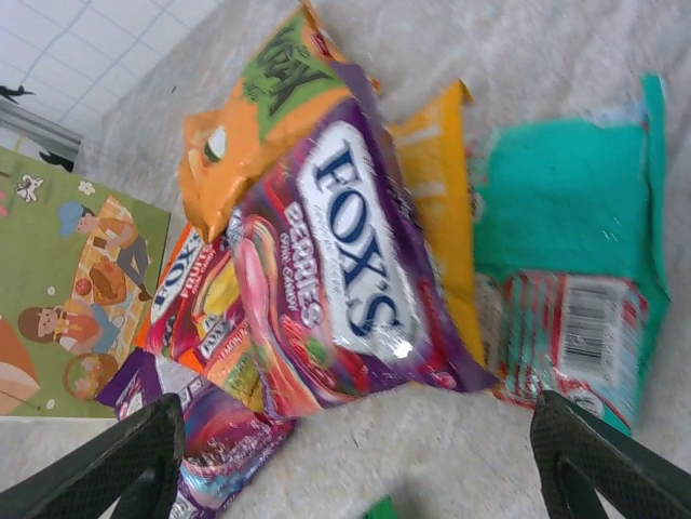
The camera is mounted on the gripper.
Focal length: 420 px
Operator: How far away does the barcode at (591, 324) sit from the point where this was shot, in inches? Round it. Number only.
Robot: 6
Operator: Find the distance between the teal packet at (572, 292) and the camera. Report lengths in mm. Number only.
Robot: 151
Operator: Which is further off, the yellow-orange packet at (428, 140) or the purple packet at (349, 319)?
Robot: yellow-orange packet
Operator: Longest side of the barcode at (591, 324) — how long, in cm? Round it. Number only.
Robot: 3
